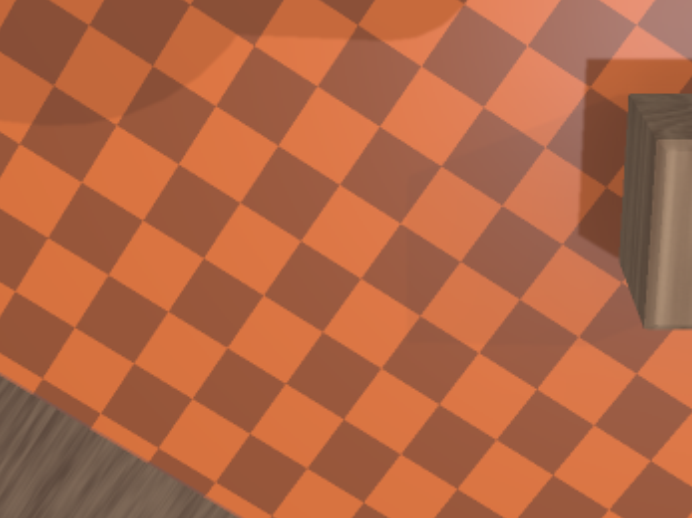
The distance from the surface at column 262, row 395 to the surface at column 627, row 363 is 0.073 meters.
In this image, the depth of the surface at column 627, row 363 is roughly 0.245 meters.
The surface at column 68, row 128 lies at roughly 0.235 meters from the camera.
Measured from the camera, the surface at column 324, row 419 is 0.254 meters away.
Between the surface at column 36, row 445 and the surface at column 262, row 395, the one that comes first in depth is the surface at column 262, row 395.
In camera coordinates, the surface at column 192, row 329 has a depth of 0.249 meters.
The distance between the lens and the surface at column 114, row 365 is 0.253 meters.
